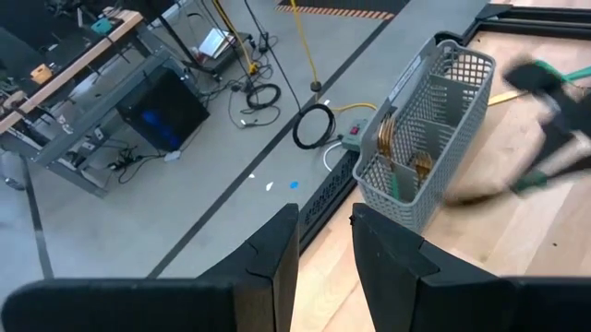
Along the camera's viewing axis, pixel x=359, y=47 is two hundred thirty-one centimetres out.
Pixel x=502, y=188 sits fifty centimetres from the camera.
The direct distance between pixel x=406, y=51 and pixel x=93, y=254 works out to two hundred sixty centimetres.
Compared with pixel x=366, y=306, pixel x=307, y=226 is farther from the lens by twelve centimetres.
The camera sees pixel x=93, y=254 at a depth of two hundred three centimetres.
